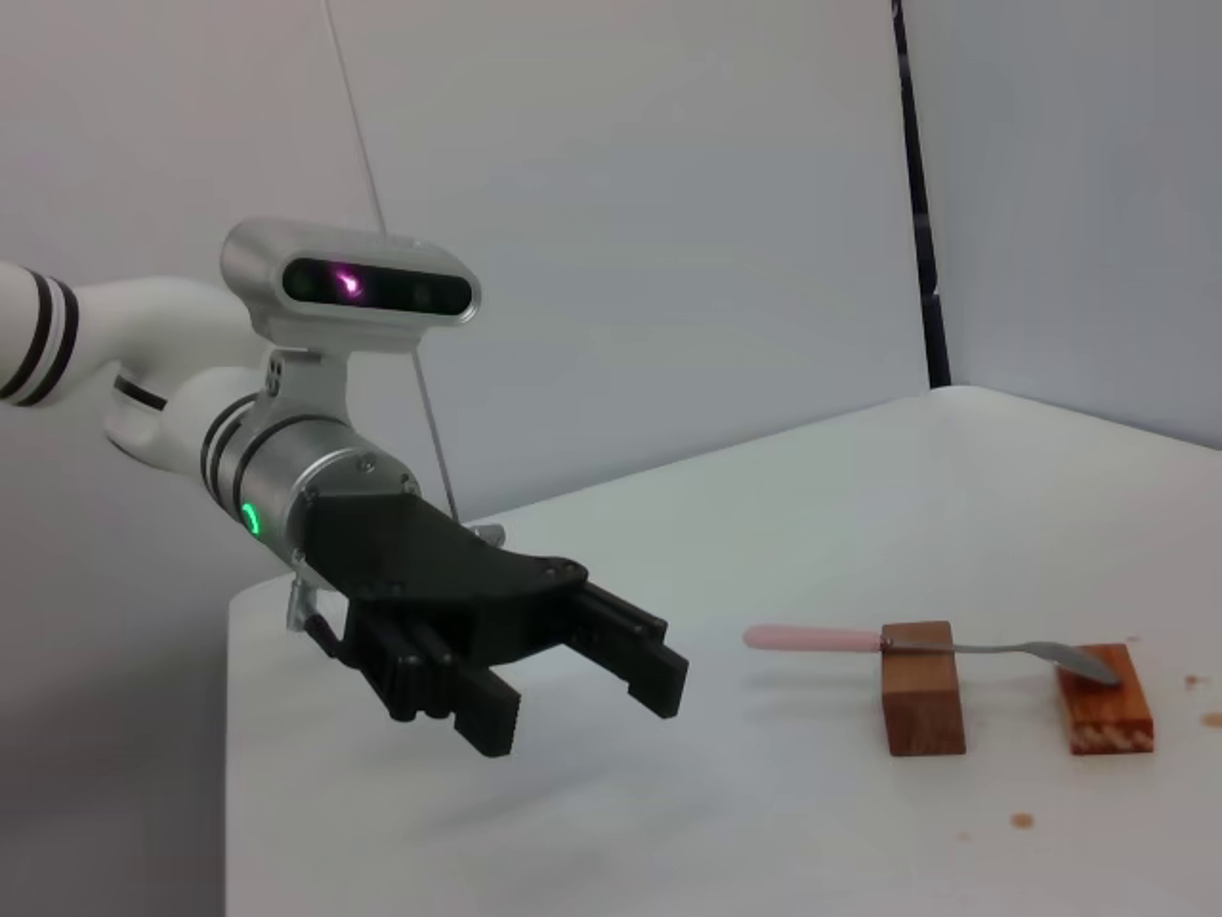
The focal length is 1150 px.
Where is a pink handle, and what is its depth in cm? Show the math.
Pixel: (766, 635)
Endpoints: (743, 637), (881, 640)
Size in the image = sqrt((881 - 743)^2 + (640 - 637)^2) = 138 px
Physical size: about 5.9 cm
Depth = focal length * physical size / size in the image = 1150 * 5.9 / 138 = 49.2 cm
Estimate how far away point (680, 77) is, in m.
0.812
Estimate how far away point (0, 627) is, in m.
0.766
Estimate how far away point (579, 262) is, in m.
0.827
